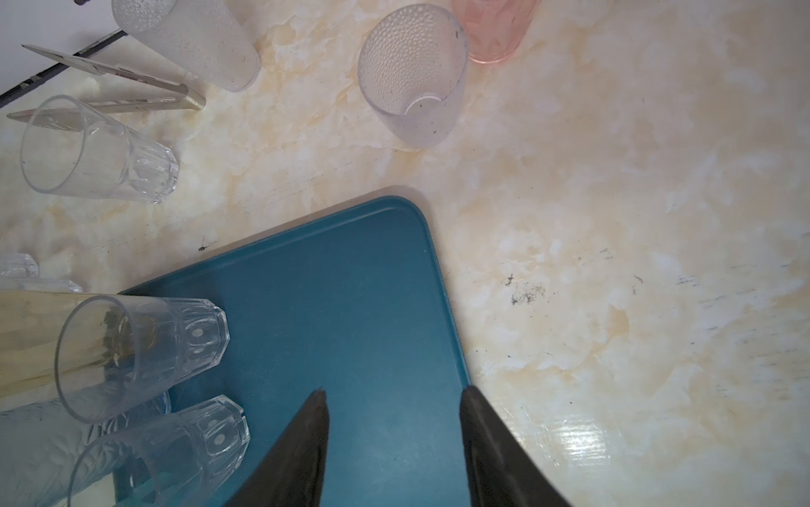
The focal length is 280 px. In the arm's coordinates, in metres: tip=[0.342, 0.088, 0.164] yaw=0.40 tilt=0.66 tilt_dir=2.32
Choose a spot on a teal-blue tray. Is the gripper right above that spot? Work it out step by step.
Teal-blue tray: pixel (330, 296)
Going straight down, the gripper lands at: (443, 338)
Gap right in the image ≈ -0.104 m
Gap up in the image ≈ 0.031 m
Image right, in the arm's axes = (cos(yaw), sin(yaw)) = (cos(0.40), sin(0.40)) = (0.921, 0.389)
Image up, in the arm's axes = (-sin(yaw), cos(yaw)) = (-0.389, 0.921)
Move = gap right · image right + gap up · image up = -0.104 · (0.921, 0.389) + 0.031 · (-0.389, 0.921) = (-0.108, -0.012) m
Target = tip + move = (0.342, 0.088) + (-0.108, -0.012) = (0.234, 0.076) m
Distance to move = √((-0.108)² + (-0.012)²) = 0.109 m
Lined up (within 0.02 m)? 0.109 ≥ 0.02, so no
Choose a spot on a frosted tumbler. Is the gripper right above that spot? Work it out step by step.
Frosted tumbler: pixel (139, 345)
Going straight down, the gripper lands at: (443, 338)
Gap right in the image ≈ -0.212 m
Gap up in the image ≈ -0.003 m
Image right, in the arm's axes = (cos(yaw), sin(yaw)) = (cos(0.40), sin(0.40)) = (0.921, 0.389)
Image up, in the arm's axes = (-sin(yaw), cos(yaw)) = (-0.389, 0.921)
Move = gap right · image right + gap up · image up = -0.212 · (0.921, 0.389) + (-0.003) · (-0.389, 0.921) = (-0.194, -0.085) m
Target = tip + move = (0.342, 0.088) + (-0.194, -0.085) = (0.148, 0.003) m
Distance to move = √((-0.194)² + (-0.085)²) = 0.212 m
Lined up (within 0.02 m)? 0.212 ≥ 0.02, so no
